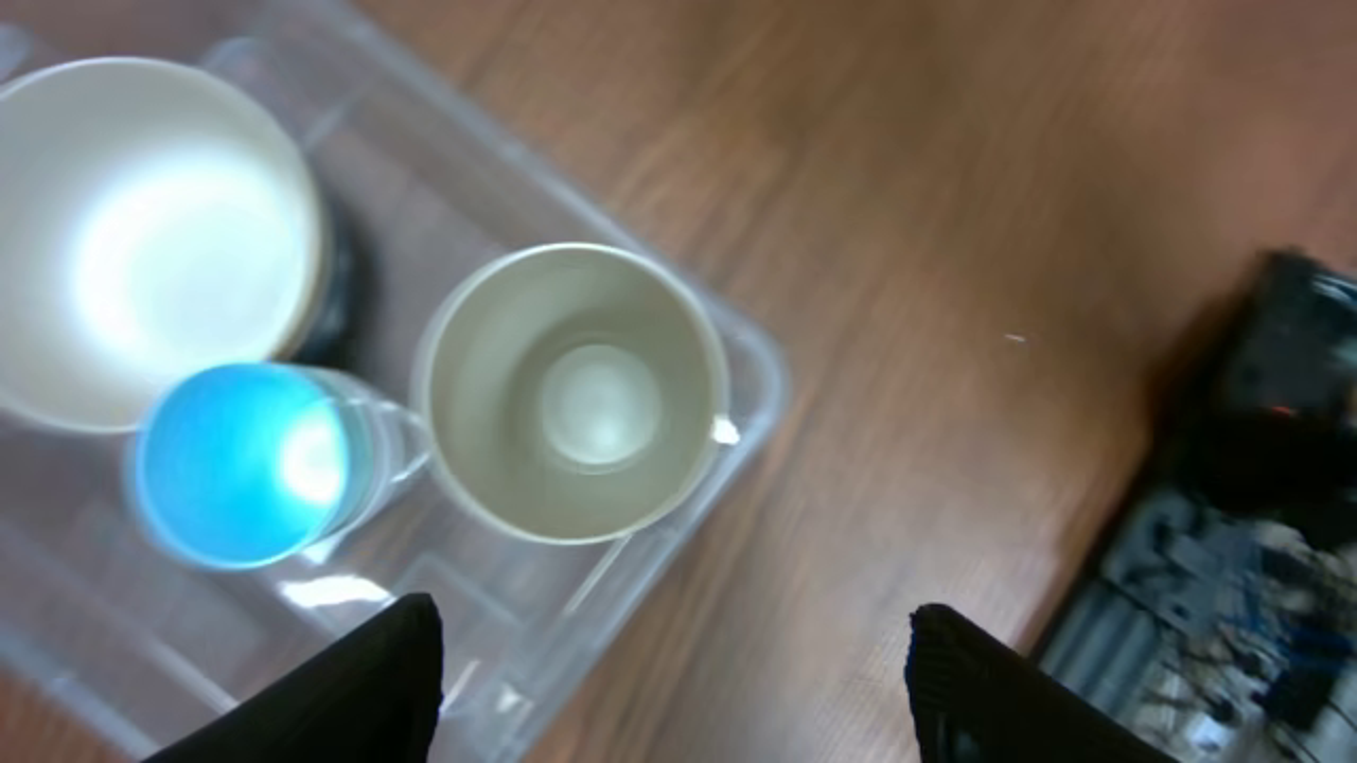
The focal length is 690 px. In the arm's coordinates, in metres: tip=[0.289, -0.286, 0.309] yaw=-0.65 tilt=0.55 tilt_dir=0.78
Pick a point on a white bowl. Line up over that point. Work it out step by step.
White bowl: pixel (162, 213)
Spot straight below the gripper: (641, 518)
Offset right in the picture ~ -0.242 m
Offset up in the picture ~ 0.139 m
Picture right, in the arm's axes = (cos(yaw), sin(yaw)) = (cos(-0.65), sin(-0.65)) = (0.796, -0.605)
Picture up, in the arm's axes = (-sin(yaw), cos(yaw)) = (0.605, 0.796)
Move = offset right * picture right + offset up * picture up = -0.242 * (0.796, -0.605) + 0.139 * (0.605, 0.796) = (-0.109, 0.257) m
New position = tip + move = (0.289, -0.286) + (-0.109, 0.257) = (0.180, -0.029) m
Distance to move = sqrt((-0.109)**2 + 0.257**2) = 0.279 m
Lined up already (within 0.02 m)? 0.279 >= 0.02, so no
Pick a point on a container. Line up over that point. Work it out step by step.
Container: pixel (149, 639)
Spot straight below the gripper: (641, 518)
Offset right in the picture ~ -0.269 m
Offset up in the picture ~ -0.086 m
Picture right, in the arm's axes = (cos(yaw), sin(yaw)) = (cos(-0.65), sin(-0.65)) = (0.796, -0.605)
Picture up, in the arm's axes = (-sin(yaw), cos(yaw)) = (0.605, 0.796)
Move = offset right * picture right + offset up * picture up = -0.269 * (0.796, -0.605) + (-0.086) * (0.605, 0.796) = (-0.266, 0.094) m
New position = tip + move = (0.289, -0.286) + (-0.266, 0.094) = (0.023, -0.192) m
Distance to move = sqrt((-0.266)**2 + 0.094**2) = 0.282 m
Lined up already (within 0.02 m)? 0.282 >= 0.02, so no
